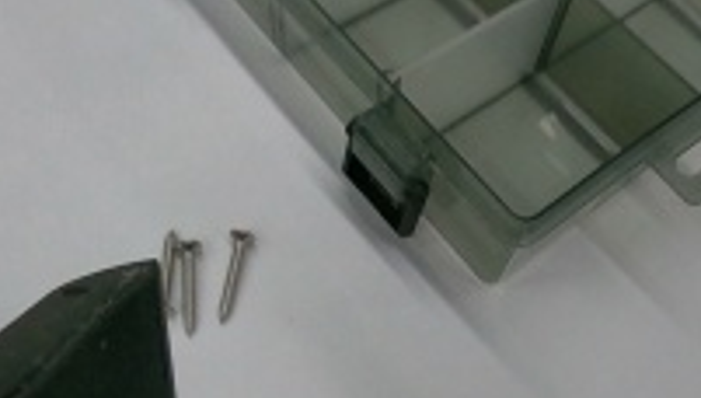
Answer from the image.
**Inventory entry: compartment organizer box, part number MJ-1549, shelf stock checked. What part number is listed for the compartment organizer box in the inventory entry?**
The part number listed is MJ-1549.

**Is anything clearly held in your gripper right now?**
No, nothing clearly held

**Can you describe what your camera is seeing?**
A few small silver screws lie on a white surface next to a dark gripper finger, with a translucent grey-green divided plastic box with a black latch at the upper right.

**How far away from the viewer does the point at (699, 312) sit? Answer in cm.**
~20 cm.

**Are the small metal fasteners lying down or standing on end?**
Lying down

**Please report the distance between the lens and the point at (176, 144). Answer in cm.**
~22 cm.

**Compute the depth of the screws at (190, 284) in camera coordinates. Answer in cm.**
~20 cm.

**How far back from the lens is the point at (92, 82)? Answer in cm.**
~23 cm.

